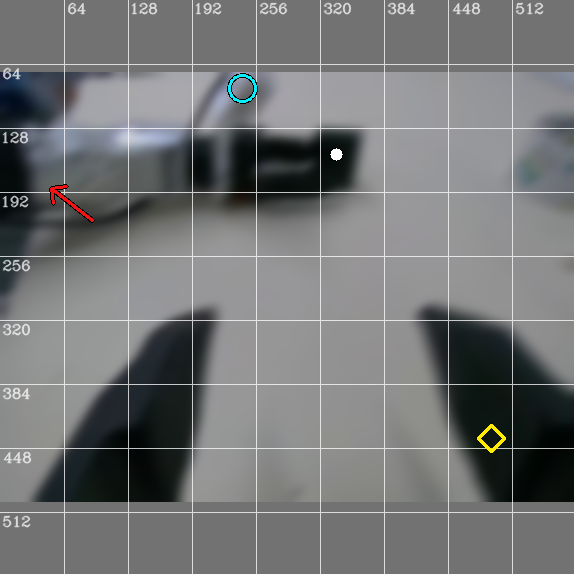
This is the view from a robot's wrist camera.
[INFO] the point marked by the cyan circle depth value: 0.262 m
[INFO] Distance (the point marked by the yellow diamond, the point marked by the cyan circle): 0.272 m
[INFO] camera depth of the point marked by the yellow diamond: 0.069 m
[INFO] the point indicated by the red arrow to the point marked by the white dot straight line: 0.240 m
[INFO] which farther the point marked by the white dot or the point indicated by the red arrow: the point marked by the white dot
